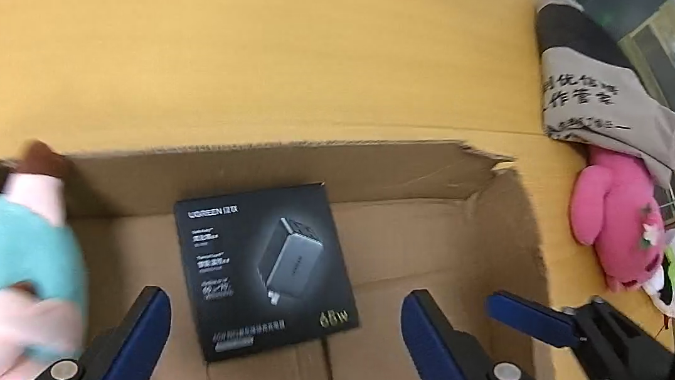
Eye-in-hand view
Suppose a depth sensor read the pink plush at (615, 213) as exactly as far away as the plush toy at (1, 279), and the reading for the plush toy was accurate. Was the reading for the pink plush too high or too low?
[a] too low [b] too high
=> a
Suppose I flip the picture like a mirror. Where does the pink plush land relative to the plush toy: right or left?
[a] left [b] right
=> a
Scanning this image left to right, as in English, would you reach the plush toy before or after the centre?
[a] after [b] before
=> b
